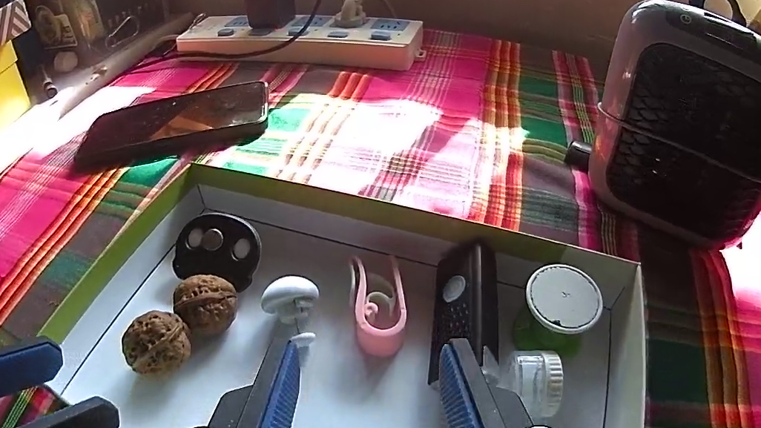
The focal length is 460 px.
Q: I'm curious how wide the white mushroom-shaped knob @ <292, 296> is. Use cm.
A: Around 2.1 centimetres, I'd say.
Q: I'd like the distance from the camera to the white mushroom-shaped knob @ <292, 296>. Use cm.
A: It's about 19.1 centimetres away.
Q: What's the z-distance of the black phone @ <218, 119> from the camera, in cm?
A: That's 32.2 centimetres.
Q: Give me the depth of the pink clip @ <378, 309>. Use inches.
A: About 7.8 inches from the camera.
